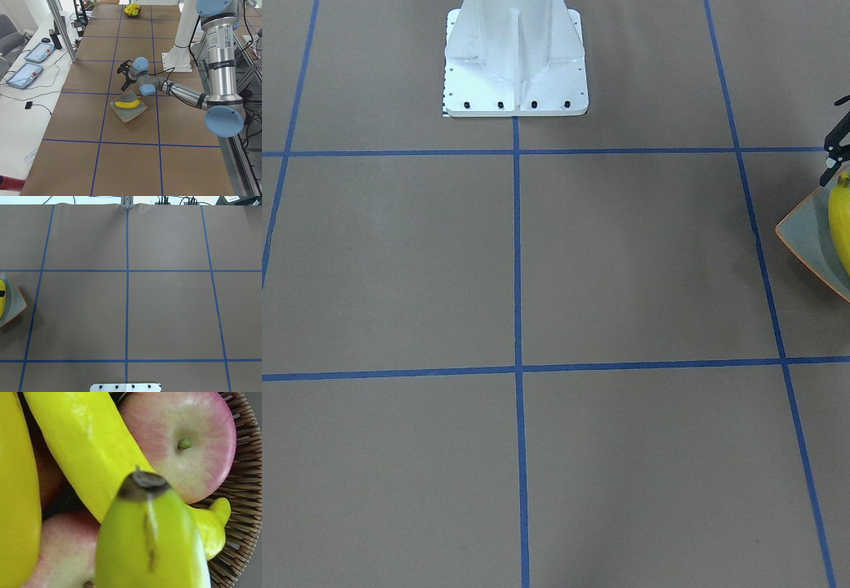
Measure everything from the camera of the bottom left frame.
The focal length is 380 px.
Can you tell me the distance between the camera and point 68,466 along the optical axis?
201mm

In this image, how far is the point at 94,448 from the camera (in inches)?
7.60

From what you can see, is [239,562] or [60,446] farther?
[239,562]

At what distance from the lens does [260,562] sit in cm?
33.5

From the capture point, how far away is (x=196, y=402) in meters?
0.22

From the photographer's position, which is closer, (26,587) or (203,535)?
(26,587)

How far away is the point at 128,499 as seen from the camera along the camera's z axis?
0.332ft

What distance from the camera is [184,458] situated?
224mm

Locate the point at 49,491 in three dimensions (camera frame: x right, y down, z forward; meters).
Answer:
(-0.049, 0.001, 0.228)

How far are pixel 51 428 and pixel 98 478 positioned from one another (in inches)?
1.39

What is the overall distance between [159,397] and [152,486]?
0.13m

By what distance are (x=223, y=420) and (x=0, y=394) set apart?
0.13 meters

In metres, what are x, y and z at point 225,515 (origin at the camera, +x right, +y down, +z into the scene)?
(0.066, 0.018, 0.268)

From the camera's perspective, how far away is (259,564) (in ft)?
1.10

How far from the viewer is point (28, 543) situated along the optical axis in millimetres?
201

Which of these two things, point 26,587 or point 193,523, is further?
point 26,587

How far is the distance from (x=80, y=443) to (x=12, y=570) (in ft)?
0.25

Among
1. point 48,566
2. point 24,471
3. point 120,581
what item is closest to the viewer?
point 120,581

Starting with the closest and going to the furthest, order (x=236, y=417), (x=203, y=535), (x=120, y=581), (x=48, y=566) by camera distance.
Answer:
(x=120, y=581) < (x=48, y=566) < (x=203, y=535) < (x=236, y=417)

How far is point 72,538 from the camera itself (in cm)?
21.9

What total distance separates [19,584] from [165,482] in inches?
5.35

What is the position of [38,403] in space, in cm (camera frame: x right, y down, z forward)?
(-4.8, -4.5, 19.5)
